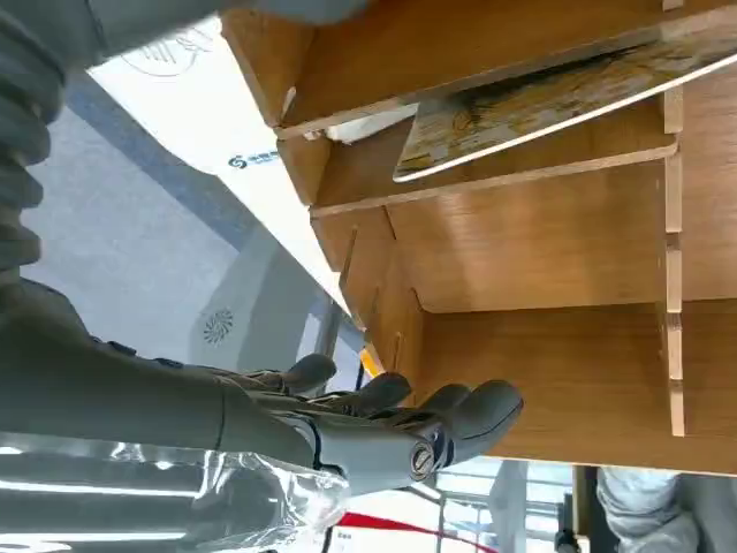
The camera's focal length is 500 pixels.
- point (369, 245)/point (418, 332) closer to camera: Point (369, 245).
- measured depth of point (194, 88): 0.202 meters.
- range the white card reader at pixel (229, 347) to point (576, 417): White card reader not found.
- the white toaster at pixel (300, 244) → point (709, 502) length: Not in this picture.
